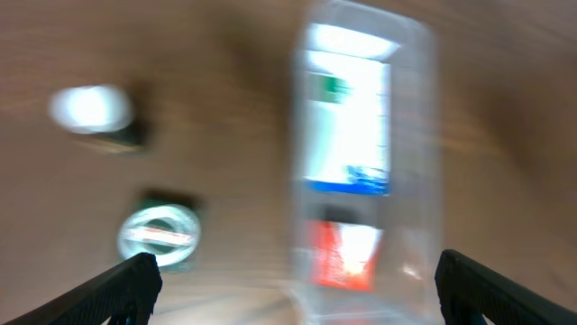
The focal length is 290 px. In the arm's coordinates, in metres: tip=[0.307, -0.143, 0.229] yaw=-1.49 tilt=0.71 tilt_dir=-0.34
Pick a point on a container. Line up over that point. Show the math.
Container: at (367, 174)
Spot straight below the gripper: (217, 231)
Offset right in the image ≈ 0.166 m
Offset up in the image ≈ 0.066 m
Image right, in the arm's axes = (cos(yaw), sin(yaw)) = (cos(-1.49), sin(-1.49)) = (0.081, -0.997)
Image up, in the arm's axes = (-sin(yaw), cos(yaw)) = (0.997, 0.081)
Move = offset right · image right + offset up · image up = 0.166 · (0.081, -0.997) + 0.066 · (0.997, 0.081) = (0.079, -0.160) m
Target = tip + move = (0.307, -0.143) + (0.079, -0.160) = (0.386, -0.303) m
Length of the move = √(0.079² + (-0.160)²) = 0.178 m
Lined up to begin with (within 0.02 m)? 0.178 ≥ 0.02, so no
